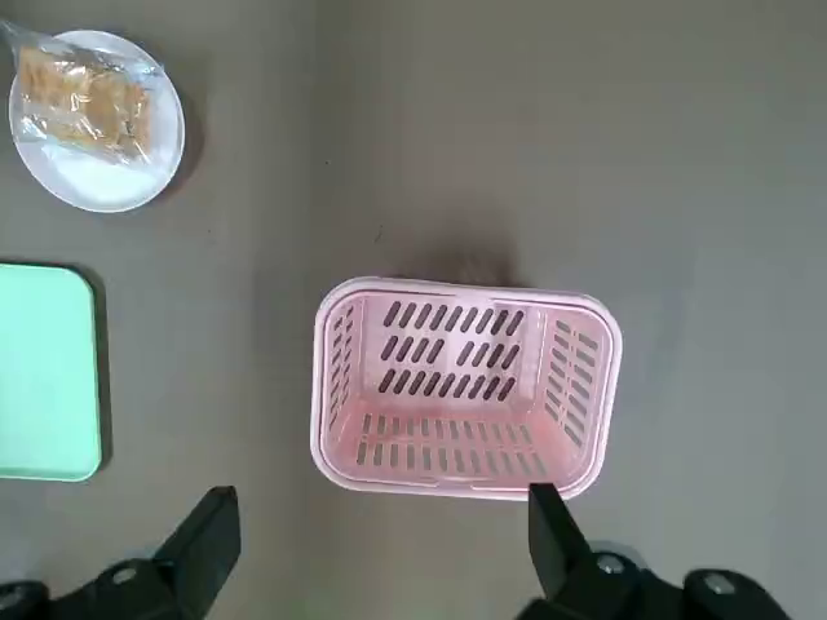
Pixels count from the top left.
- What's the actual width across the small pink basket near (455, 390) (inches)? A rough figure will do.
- I'd estimate 11 inches.
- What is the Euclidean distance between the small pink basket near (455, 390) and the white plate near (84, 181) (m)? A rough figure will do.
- I'd say 0.49 metres.
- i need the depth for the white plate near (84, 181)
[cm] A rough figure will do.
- The white plate near (84, 181) sits about 56 centimetres away.
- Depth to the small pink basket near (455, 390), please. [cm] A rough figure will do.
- Depth: 61 centimetres.
